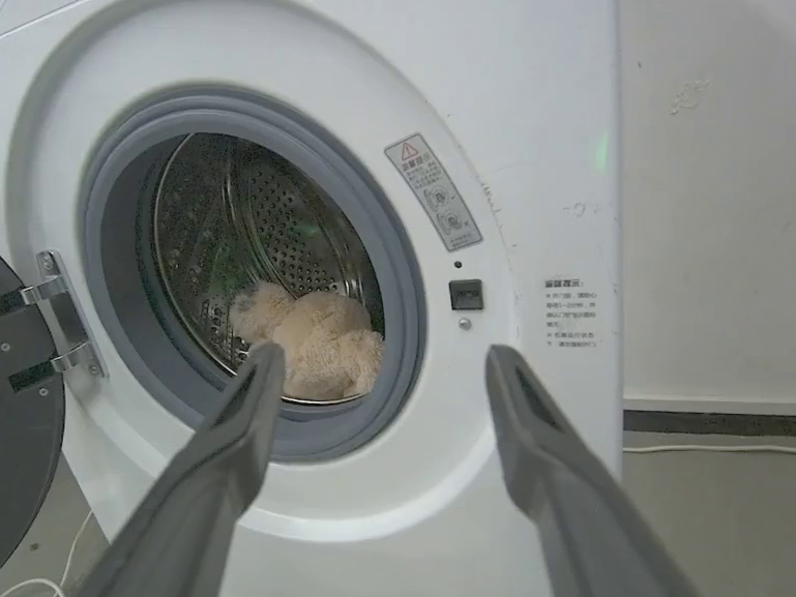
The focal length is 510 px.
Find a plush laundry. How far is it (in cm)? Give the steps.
Pixel: (318, 341)
Edges: (298, 398), (311, 291)
Size in the image = √((311 - 298)² + (398 - 291)²) = 108 px
True size ≈ 12.0 cm
Distance = focal length · true size / size in the image = 510 · 12.0 / 108 = 56.7 cm
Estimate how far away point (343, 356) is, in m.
0.538
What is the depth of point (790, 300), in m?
0.728
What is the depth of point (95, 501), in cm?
63.2
